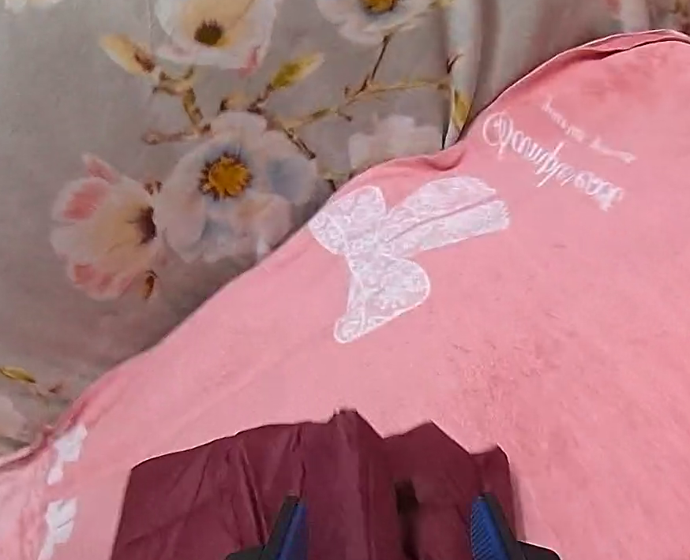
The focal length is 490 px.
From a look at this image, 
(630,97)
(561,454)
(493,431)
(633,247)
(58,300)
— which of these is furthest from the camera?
(58,300)

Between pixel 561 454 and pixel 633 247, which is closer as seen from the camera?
pixel 561 454

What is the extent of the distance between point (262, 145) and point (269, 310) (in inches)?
8.32

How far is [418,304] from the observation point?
0.435m

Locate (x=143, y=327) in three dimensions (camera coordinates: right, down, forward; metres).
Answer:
(-0.306, 0.061, 0.698)

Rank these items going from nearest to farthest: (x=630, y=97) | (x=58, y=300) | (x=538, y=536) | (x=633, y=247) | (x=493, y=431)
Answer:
(x=538, y=536) < (x=493, y=431) < (x=633, y=247) < (x=630, y=97) < (x=58, y=300)

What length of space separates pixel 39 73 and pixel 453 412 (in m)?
0.571

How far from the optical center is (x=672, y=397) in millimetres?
227

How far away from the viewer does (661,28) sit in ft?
1.716

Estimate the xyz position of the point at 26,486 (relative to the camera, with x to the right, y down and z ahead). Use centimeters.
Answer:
(-55.5, 31.1, 65.0)

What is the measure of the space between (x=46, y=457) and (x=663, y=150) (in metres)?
0.971

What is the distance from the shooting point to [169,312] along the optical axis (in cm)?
69.7

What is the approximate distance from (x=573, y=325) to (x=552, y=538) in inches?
6.10

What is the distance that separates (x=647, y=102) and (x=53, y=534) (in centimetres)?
97.0

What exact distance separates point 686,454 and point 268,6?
1.922 feet

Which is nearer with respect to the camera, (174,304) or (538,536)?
(538,536)

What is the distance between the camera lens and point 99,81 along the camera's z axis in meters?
0.492

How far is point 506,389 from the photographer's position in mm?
307

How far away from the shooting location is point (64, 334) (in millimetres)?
653

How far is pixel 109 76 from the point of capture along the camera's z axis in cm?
49.3

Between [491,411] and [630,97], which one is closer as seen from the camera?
[491,411]

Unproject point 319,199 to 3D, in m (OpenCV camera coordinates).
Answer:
(-0.036, -0.113, 0.681)

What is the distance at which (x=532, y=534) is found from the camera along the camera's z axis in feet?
0.716
